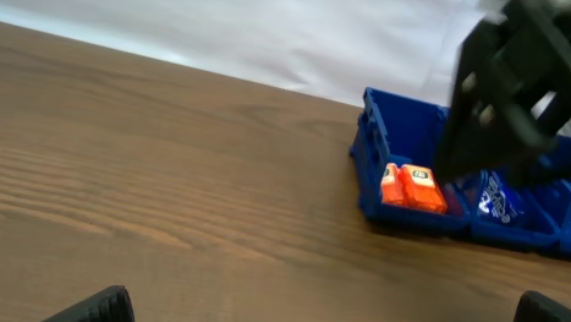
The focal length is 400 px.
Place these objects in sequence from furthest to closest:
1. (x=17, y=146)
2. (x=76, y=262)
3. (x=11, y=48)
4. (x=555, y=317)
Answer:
(x=11, y=48)
(x=17, y=146)
(x=76, y=262)
(x=555, y=317)

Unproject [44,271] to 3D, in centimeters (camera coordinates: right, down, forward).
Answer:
(-16.2, 7.5, 27.8)

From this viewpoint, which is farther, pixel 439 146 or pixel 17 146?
pixel 17 146

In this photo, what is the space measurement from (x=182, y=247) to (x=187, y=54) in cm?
37.7

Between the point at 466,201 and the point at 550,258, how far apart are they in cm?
13.0

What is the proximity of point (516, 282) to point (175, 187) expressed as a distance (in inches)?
13.17

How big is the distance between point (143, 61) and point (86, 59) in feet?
0.239

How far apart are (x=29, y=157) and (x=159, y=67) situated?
0.842 feet

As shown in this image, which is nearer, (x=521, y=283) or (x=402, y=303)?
(x=402, y=303)

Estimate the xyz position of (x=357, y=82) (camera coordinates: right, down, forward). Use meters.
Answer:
(0.111, -0.119, 0.598)

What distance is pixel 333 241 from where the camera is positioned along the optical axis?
357 millimetres

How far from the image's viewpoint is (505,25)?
0.560 ft

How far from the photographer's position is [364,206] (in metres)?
0.386

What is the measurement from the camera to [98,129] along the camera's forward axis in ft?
1.405

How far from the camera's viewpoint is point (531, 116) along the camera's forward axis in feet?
0.527

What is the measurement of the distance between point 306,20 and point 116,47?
0.287 metres

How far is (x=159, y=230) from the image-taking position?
12.89 inches

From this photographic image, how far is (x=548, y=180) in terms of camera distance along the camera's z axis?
22.8cm

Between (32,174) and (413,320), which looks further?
(32,174)

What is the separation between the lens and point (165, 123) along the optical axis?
465mm

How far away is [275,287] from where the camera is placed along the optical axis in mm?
302

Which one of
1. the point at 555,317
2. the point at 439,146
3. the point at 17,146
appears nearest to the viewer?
the point at 555,317

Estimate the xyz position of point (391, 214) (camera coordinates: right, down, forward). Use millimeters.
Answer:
(101, 51, 366)
